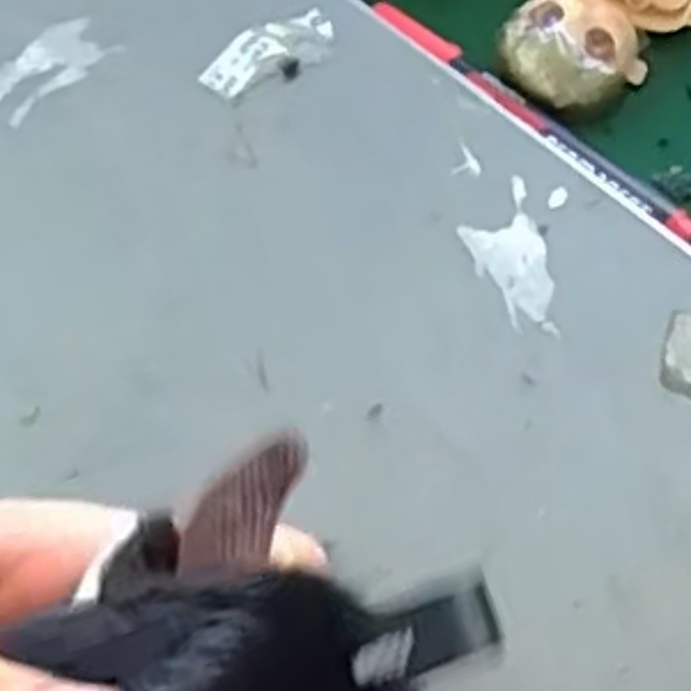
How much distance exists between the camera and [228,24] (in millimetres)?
452

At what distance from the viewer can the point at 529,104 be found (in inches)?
17.40

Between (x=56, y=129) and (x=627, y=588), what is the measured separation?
0.242 metres

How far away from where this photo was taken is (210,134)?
0.438 m

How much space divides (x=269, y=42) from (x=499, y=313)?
5.07 inches

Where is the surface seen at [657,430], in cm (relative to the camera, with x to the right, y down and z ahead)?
(9.3, 2.5, 37.8)

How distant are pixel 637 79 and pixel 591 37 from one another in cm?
2.4

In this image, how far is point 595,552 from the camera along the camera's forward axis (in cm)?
36.8

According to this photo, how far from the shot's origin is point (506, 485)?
0.379 metres

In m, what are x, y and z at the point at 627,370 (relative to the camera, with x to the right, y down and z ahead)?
(0.086, 0.008, 0.386)

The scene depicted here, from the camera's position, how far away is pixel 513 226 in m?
0.409

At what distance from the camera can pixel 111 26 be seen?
1.505 ft

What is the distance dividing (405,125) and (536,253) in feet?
0.209

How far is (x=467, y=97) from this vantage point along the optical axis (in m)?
0.431

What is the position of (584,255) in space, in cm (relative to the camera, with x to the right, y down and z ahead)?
(7.6, -2.9, 40.4)

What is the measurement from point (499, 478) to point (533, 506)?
13mm

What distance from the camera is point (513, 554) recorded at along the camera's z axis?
37.0 cm

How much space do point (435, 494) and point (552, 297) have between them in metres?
0.073
